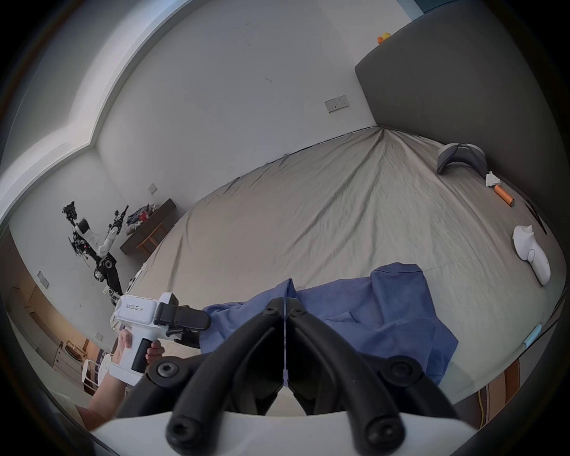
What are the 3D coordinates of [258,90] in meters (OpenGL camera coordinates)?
(-0.208, 1.072, -1.017)

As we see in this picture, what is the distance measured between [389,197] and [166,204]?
2.118m

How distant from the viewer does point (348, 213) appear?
1.333ft

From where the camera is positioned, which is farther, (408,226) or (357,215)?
(357,215)

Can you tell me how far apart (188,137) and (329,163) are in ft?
4.471

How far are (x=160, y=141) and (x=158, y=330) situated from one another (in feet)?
6.161

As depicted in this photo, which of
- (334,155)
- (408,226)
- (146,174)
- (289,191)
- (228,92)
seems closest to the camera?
(408,226)

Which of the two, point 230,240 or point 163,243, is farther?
point 163,243

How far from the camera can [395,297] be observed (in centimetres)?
17.4

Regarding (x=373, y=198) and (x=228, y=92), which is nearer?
(x=373, y=198)

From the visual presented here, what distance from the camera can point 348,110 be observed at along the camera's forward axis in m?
1.040

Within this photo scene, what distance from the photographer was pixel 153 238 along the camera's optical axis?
56.66 inches

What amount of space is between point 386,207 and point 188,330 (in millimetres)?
490

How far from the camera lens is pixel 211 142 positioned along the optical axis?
130.3 cm

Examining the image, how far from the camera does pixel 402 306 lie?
16.1cm

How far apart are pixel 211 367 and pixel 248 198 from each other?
34.65 inches

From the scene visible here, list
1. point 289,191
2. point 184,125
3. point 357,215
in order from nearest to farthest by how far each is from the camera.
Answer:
point 357,215 → point 289,191 → point 184,125

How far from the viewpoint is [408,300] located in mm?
161

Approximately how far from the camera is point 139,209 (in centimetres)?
171.5

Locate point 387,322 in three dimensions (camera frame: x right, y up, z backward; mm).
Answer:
(124, -114, -158)

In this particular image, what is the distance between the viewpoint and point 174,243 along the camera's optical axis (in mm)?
943

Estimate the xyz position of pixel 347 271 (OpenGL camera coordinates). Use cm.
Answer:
(11.2, -7.8, -28.4)

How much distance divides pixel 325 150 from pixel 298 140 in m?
0.393
